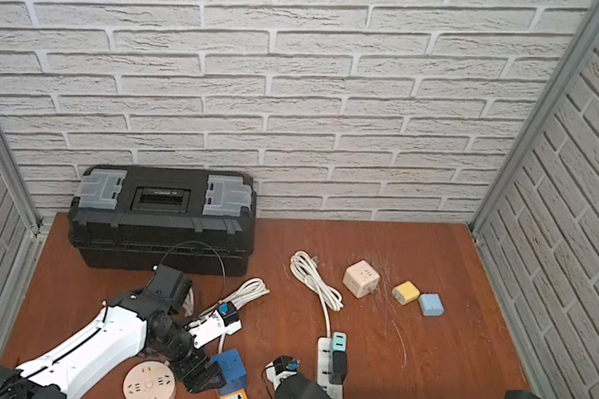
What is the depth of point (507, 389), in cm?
95.4
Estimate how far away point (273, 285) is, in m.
1.107
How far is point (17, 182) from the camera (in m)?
1.139
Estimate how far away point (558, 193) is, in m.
0.969
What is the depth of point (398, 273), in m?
1.140
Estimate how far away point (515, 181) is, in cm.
111.8
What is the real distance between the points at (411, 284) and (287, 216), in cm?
36.4
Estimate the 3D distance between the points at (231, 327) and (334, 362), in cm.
23.0
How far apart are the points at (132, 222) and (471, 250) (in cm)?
84.6
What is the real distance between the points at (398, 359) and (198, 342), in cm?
46.0
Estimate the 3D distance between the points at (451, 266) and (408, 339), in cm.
26.4
